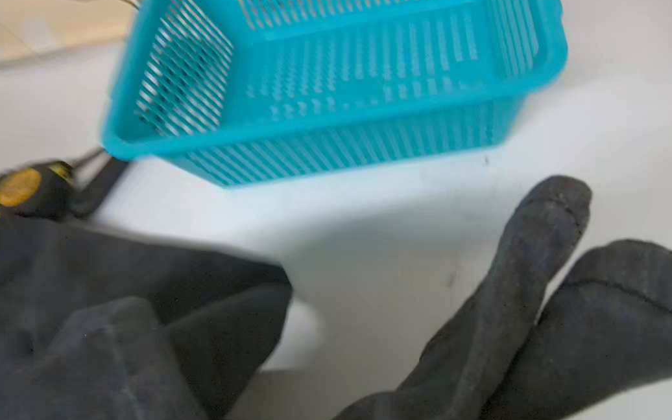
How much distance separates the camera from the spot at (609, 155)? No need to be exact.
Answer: 34 centimeters
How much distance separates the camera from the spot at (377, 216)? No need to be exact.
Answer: 38 centimeters
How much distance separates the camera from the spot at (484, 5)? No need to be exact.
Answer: 45 centimeters
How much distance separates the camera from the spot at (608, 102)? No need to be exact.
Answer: 36 centimeters
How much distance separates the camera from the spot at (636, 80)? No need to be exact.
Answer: 37 centimeters
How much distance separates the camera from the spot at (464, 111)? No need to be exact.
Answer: 31 centimeters
